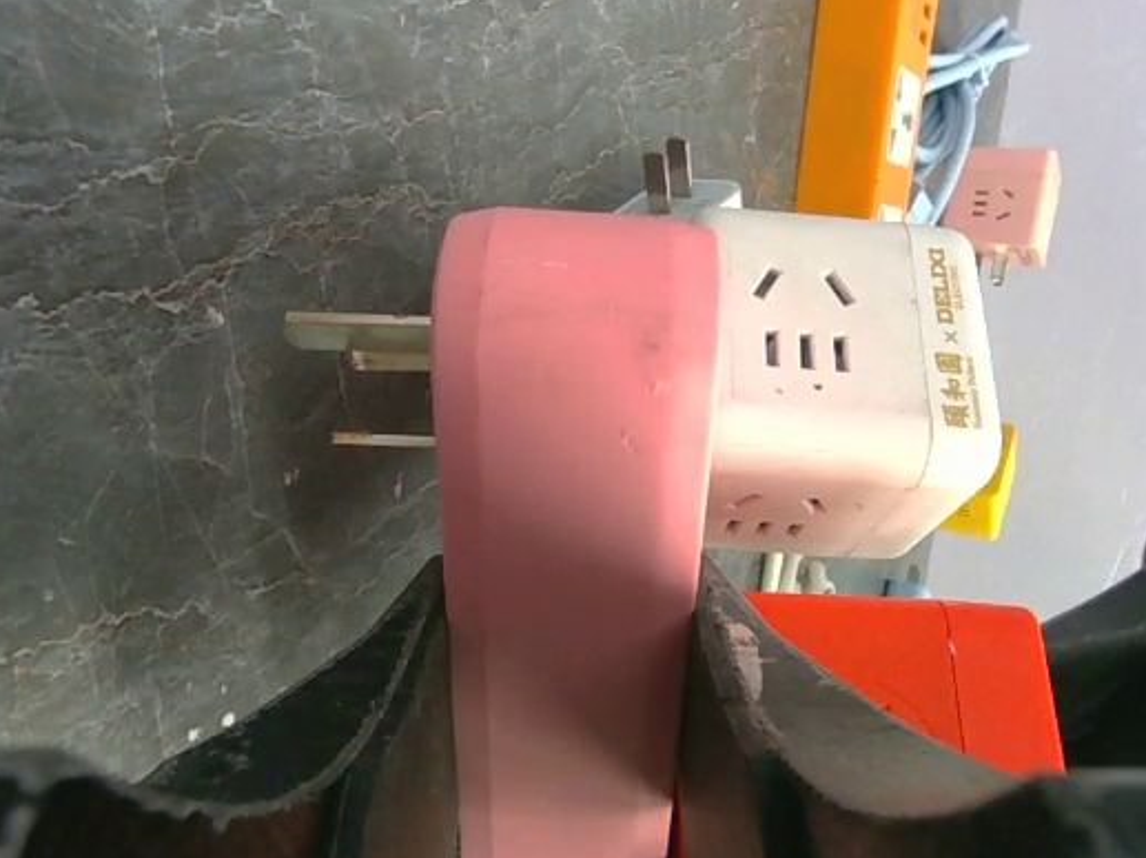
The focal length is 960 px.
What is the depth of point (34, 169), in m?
0.125
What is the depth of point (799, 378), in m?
0.170
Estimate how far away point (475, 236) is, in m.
0.105
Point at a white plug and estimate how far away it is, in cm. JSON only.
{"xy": [858, 397], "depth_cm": 16.9}
